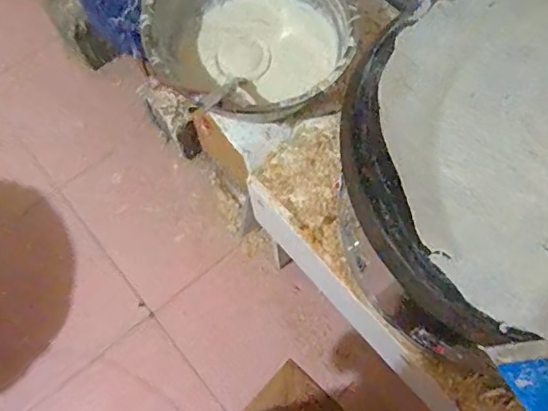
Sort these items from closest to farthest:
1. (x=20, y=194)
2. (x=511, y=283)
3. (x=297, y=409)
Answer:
1. (x=511, y=283)
2. (x=297, y=409)
3. (x=20, y=194)

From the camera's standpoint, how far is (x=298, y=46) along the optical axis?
3.322ft

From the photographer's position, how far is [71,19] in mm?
1551

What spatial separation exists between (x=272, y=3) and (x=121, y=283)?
90.0cm

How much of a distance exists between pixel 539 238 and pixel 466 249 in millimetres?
87

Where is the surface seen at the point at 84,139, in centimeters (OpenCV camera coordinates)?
(-62.2, -21.9, 170.5)

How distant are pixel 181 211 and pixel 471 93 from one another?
1.122m

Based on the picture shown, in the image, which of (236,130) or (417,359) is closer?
(417,359)

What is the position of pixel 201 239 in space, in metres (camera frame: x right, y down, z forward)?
(-0.214, 0.103, 1.533)

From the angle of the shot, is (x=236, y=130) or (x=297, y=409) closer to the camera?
(x=236, y=130)

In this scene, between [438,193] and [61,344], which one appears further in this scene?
[61,344]

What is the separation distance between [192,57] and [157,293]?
73.8 centimetres

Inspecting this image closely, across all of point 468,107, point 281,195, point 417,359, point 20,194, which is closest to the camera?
point 468,107

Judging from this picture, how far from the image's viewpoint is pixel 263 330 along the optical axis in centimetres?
143.4

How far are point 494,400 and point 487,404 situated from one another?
1.2 cm

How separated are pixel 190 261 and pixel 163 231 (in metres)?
0.139

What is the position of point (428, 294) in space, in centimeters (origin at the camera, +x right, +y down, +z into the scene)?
(17.9, 10.3, 56.3)

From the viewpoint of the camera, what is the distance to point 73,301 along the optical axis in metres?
1.482

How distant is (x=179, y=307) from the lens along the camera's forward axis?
1.466 meters

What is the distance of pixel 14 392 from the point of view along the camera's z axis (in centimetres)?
138.8

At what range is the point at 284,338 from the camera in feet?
4.645

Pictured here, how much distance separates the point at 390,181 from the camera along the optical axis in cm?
57.4

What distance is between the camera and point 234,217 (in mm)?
1536
